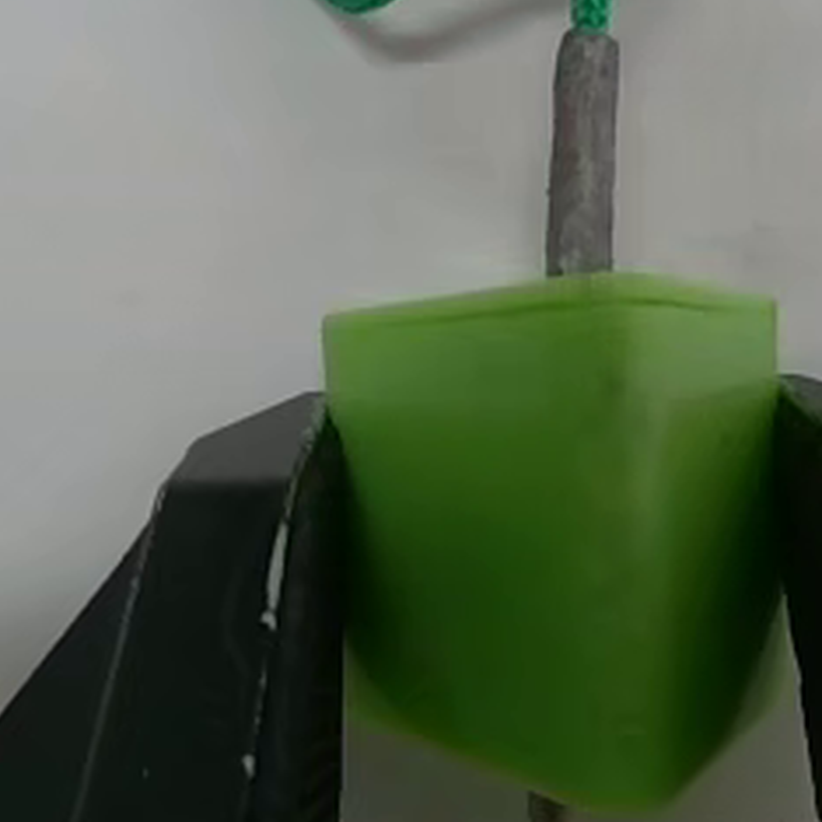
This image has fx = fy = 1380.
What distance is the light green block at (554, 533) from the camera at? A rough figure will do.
~8 cm
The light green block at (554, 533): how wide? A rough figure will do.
~3 cm
